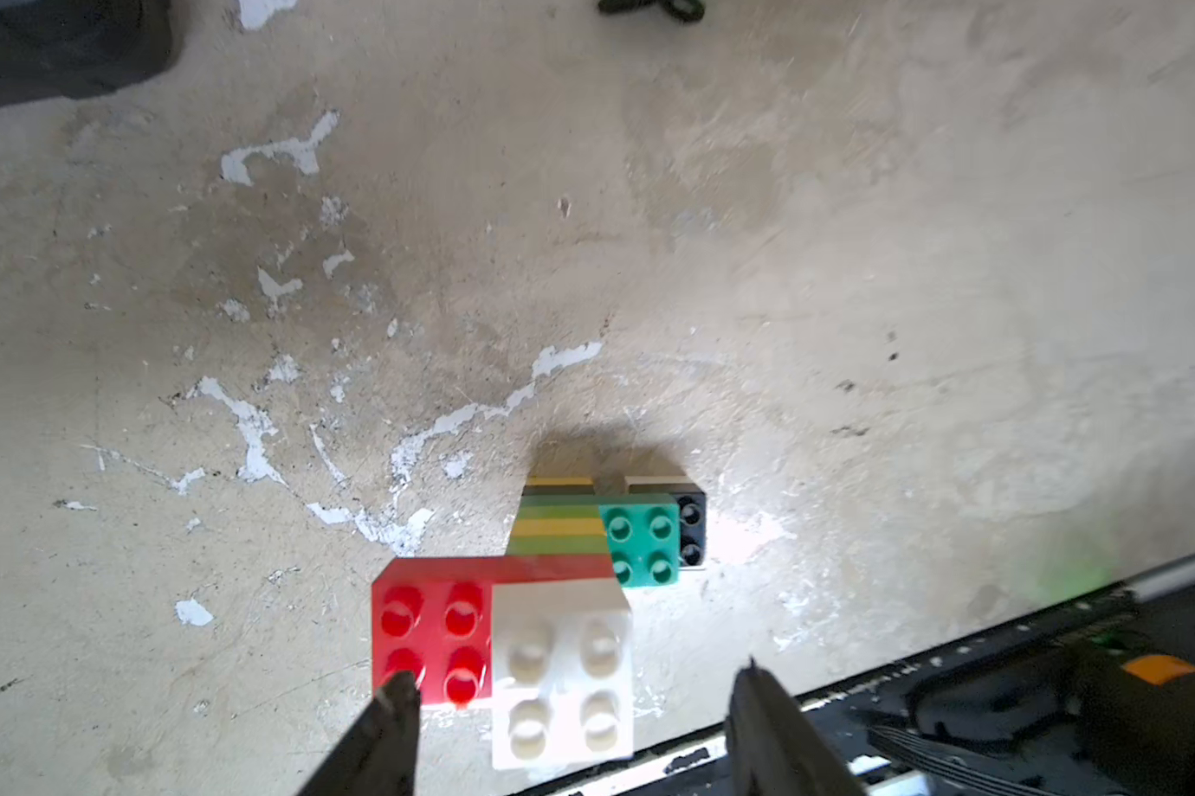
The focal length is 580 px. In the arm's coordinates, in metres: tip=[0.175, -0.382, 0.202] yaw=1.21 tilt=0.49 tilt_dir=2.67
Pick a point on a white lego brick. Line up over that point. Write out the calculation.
White lego brick: pixel (561, 625)
Where the gripper would land: (578, 619)
Error right in the image: about -0.004 m
Error up in the image: about -0.001 m
Image right, in the arm's axes = (cos(yaw), sin(yaw)) = (cos(1.21), sin(1.21)) = (0.353, 0.936)
Image up, in the arm's axes = (-sin(yaw), cos(yaw)) = (-0.936, 0.353)
Move = error right * image right + error up * image up = -0.004 * (0.353, 0.936) + (-0.001) * (-0.936, 0.353) = (0.000, -0.004) m
Goal = tip + move = (0.175, -0.382) + (0.000, -0.004) = (0.175, -0.386) m
Distance to move = sqrt(0.000^2 + (-0.004)^2) = 0.004 m
Lined up to begin with (within 0.02 m)? 0.004 < 0.02, so yes
